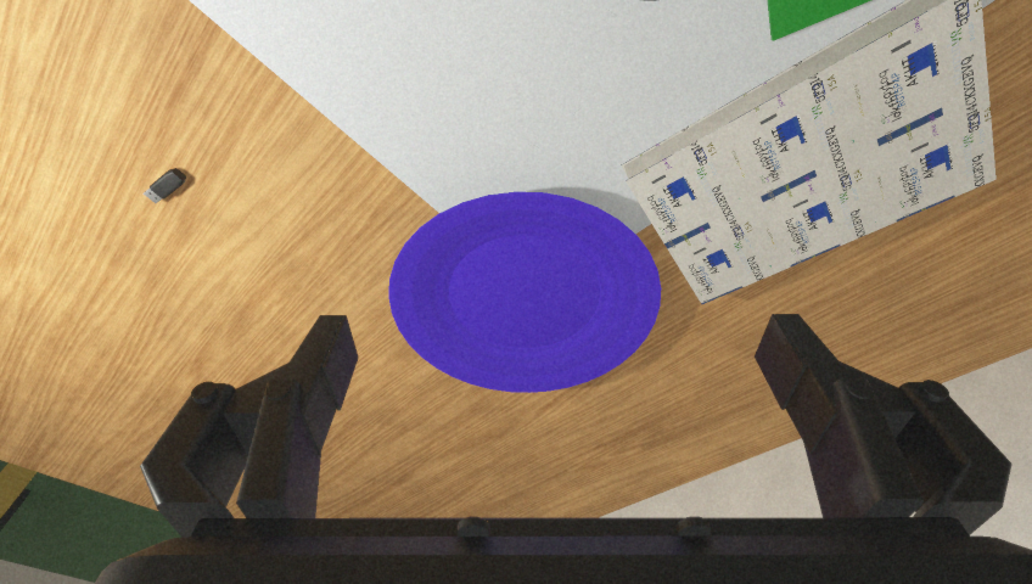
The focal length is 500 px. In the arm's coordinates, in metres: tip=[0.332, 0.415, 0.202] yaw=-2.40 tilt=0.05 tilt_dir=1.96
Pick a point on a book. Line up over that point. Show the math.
Book: pixel (825, 149)
Where the gripper would land: (539, 33)
Gap right in the picture ~ 0.211 m
Gap up in the picture ~ -0.072 m
Picture right, in the arm's axes = (cos(yaw), sin(yaw)) = (cos(-2.40), sin(-2.40)) = (-0.737, -0.675)
Picture up, in the arm's axes = (-sin(yaw), cos(yaw)) = (0.675, -0.737)
Move = gap right * picture right + gap up * picture up = 0.211 * (-0.737, -0.675) + (-0.072) * (0.675, -0.737) = (-0.204, -0.089) m
Goal = tip + move = (0.332, 0.415) + (-0.204, -0.089) = (0.128, 0.326) m
Length of the move = sqrt((-0.204)**2 + (-0.089)**2) = 0.223 m
Lined up to begin with (within 0.02 m)? 0.223 >= 0.02, so no
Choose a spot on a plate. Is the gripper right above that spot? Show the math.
Plate: pixel (525, 292)
Where the gripper would land: (539, 33)
Gap right in the picture ~ -0.010 m
Gap up in the picture ~ -0.234 m
Picture right, in the arm's axes = (cos(yaw), sin(yaw)) = (cos(-2.40), sin(-2.40)) = (-0.737, -0.675)
Picture up, in the arm's axes = (-sin(yaw), cos(yaw)) = (0.675, -0.737)
Move = gap right * picture right + gap up * picture up = -0.010 * (-0.737, -0.675) + (-0.234) * (0.675, -0.737) = (-0.151, 0.179) m
Goal = tip + move = (0.332, 0.415) + (-0.151, 0.179) = (0.181, 0.594) m
Length of the move = sqrt((-0.151)**2 + 0.179**2) = 0.234 m
Lined up (within 0.02 m)? 0.234 >= 0.02, so no
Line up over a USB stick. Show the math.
USB stick: pixel (166, 185)
Where the gripper would land: (539, 33)
Gap right in the picture ~ -0.310 m
Gap up in the picture ~ -0.113 m
Picture right, in the arm's axes = (cos(yaw), sin(yaw)) = (cos(-2.40), sin(-2.40)) = (-0.737, -0.675)
Picture up, in the arm's axes = (-sin(yaw), cos(yaw)) = (0.675, -0.737)
Move = gap right * picture right + gap up * picture up = -0.310 * (-0.737, -0.675) + (-0.113) * (0.675, -0.737) = (0.152, 0.293) m
Goal = tip + move = (0.332, 0.415) + (0.152, 0.293) = (0.484, 0.708) m
Length of the move = sqrt(0.152**2 + 0.293**2) = 0.330 m
Lined up to begin with (within 0.02 m)? 0.330 >= 0.02, so no
